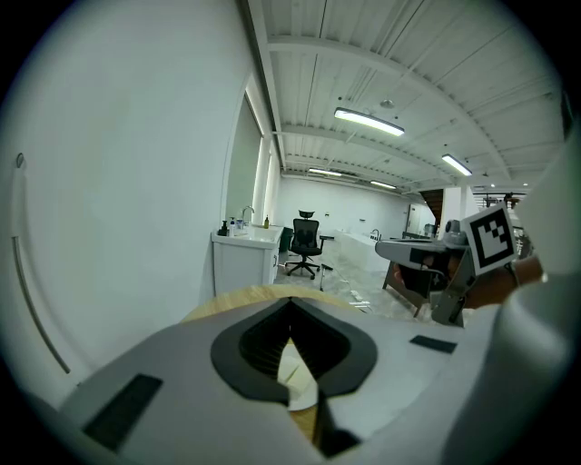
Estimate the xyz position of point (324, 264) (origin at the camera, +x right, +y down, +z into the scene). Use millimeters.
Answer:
(704, 664, 2697)

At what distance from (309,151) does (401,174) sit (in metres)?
3.299

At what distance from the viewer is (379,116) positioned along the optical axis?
1.661 metres

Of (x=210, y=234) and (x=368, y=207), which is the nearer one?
(x=210, y=234)

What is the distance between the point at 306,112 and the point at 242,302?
2905 millimetres

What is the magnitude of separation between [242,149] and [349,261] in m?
3.153

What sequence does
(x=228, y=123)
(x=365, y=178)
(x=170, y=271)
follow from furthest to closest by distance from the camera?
(x=365, y=178), (x=228, y=123), (x=170, y=271)

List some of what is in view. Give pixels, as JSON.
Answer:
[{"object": "plate", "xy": [297, 374]}]

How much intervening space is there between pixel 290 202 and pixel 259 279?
140.64 inches

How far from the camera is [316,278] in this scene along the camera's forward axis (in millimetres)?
2122

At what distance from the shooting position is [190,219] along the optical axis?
27.08 inches

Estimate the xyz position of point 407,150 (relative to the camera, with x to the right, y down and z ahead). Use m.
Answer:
(2.762, -1.934, 2.349)

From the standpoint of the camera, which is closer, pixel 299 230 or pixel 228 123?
pixel 228 123

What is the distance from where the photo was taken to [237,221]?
128.9 cm

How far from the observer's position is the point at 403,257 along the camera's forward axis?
148 mm

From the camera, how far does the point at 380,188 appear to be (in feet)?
13.421

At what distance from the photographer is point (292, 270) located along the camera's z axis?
212.2cm

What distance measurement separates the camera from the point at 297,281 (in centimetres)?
196.7
